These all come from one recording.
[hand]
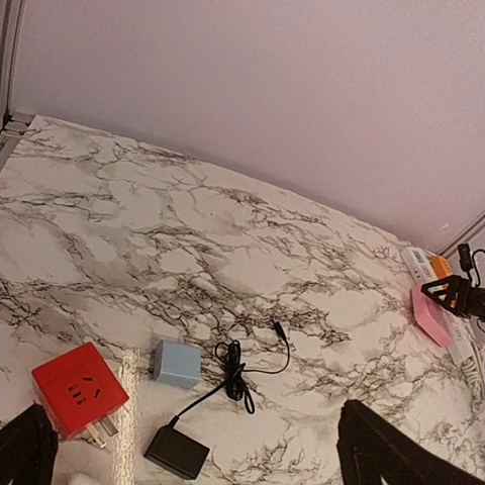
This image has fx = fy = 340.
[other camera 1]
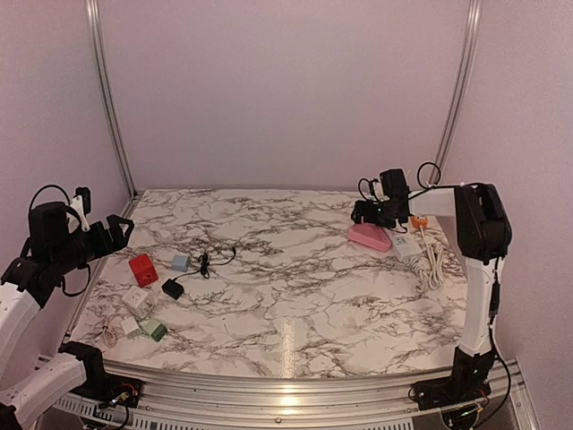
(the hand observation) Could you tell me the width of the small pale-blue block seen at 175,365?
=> Roughly 2.1 inches.
